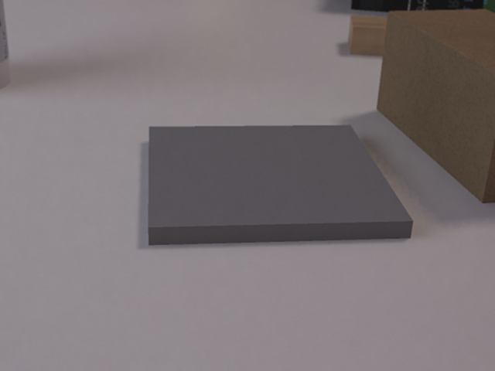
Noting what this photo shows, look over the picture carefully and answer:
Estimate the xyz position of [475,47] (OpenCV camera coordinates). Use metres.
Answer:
(0.102, -0.062, 0.334)

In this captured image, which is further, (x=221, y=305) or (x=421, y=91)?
(x=421, y=91)

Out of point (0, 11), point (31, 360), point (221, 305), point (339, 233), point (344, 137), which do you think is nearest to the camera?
point (31, 360)

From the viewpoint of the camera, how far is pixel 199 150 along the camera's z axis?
339 mm

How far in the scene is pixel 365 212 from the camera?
11.44 inches

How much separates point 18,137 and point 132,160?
2.48 inches

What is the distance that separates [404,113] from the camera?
384 mm

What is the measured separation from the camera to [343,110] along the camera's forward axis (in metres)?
0.42

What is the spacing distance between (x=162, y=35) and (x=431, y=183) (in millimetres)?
278

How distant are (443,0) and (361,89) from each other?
0.23m

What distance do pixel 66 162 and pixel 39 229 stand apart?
6.2 cm

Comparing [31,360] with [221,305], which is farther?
[221,305]

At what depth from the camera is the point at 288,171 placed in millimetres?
322

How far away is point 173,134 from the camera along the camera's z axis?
1.166 ft

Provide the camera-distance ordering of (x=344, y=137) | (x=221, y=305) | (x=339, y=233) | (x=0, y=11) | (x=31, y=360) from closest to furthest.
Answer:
(x=31, y=360) → (x=221, y=305) → (x=339, y=233) → (x=344, y=137) → (x=0, y=11)

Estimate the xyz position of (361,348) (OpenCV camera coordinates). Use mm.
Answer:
(35, 50, 226)

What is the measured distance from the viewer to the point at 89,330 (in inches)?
9.04

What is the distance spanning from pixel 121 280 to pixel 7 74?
0.22 metres

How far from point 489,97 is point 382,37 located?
218 millimetres

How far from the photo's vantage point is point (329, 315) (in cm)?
24.1

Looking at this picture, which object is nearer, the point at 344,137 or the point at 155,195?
the point at 155,195

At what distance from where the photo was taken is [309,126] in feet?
1.22

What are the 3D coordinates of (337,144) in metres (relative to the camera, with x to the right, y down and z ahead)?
(0.043, -0.020, 0.352)
